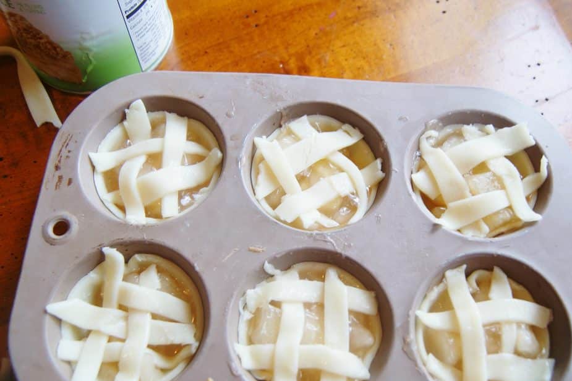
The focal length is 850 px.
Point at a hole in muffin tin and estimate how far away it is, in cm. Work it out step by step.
Position in the image: (89, 266)
Opposite edges: (46, 342), (193, 266)
Span in the image = √((193 − 46)² + (342 − 266)²) = 165 px
Physical span ≈ 7.2 cm
Distance = focal length × physical span / span in the image = 850 × 7.2 / 165 = 37.1 cm
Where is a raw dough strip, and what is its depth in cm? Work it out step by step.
Position in the image: (119, 322)
Opposite edges: (46, 307), (194, 339)
Span in the image = √((194 − 46)² + (339 − 307)²) = 151 px
Physical span ≈ 6.5 cm
Distance = focal length × physical span / span in the image = 850 × 6.5 / 151 = 36.6 cm
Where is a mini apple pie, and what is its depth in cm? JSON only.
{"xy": [128, 325], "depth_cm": 36.4}
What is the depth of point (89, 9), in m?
0.375
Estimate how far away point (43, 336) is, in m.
0.355
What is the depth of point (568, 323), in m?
0.359
